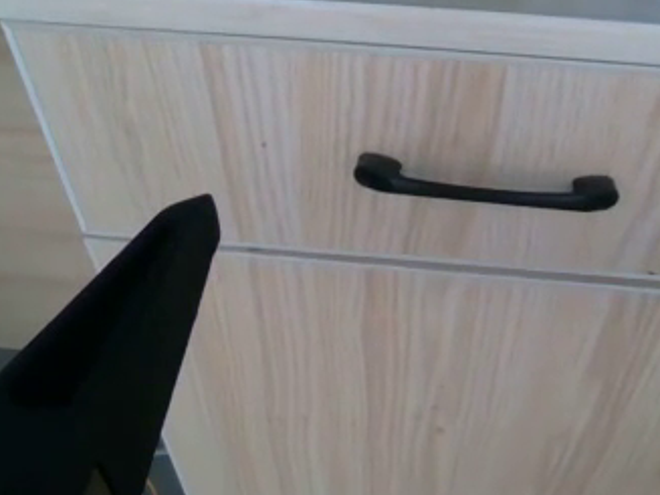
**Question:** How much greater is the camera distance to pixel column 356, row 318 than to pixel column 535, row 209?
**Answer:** Approx. 81 millimeters.

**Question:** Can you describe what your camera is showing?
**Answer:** I see a light wood-grain cabinet front with a black handle on its upper panel, and a dark gripper finger reaching in from the lower left.

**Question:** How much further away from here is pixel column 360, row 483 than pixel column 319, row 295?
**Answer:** Approx. 148 millimeters.

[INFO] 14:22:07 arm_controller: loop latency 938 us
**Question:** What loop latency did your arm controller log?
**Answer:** 938 us

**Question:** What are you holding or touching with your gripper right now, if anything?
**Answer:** Nothing that I can see

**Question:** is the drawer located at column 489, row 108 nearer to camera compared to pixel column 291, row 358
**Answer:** Yes.

